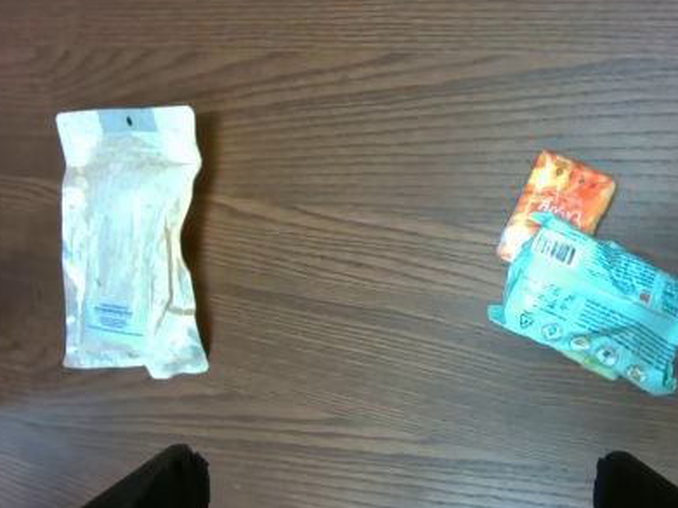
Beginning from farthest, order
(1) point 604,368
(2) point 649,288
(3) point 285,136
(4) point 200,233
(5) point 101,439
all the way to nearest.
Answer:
(5) point 101,439, (4) point 200,233, (3) point 285,136, (1) point 604,368, (2) point 649,288

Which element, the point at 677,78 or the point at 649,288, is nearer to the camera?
the point at 649,288

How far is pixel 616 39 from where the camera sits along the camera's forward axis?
1.161ft

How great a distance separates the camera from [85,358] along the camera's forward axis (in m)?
0.538

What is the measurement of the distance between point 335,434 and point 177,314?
0.530 ft

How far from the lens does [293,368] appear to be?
1.527 ft

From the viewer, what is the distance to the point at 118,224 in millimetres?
498

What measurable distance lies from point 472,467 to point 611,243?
194mm

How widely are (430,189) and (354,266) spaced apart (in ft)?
0.275

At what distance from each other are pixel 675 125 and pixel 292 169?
0.281m

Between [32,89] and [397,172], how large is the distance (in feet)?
1.258

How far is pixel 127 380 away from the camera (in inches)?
21.31

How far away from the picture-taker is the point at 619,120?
354mm

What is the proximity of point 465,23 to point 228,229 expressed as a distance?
0.249 metres

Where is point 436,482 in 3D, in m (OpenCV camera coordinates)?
(0.074, 0.173, 0.414)

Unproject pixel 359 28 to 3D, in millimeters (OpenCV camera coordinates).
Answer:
(17, -171, 433)

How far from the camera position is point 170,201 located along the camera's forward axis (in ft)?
1.557

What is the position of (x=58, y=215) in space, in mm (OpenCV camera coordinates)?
(-263, -36, 572)

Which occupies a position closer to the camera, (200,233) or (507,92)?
(507,92)

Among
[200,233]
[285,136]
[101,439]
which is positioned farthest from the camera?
[101,439]

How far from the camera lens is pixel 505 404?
39.0 cm

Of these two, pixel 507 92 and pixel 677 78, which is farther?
pixel 507 92

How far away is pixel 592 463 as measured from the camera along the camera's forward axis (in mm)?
364
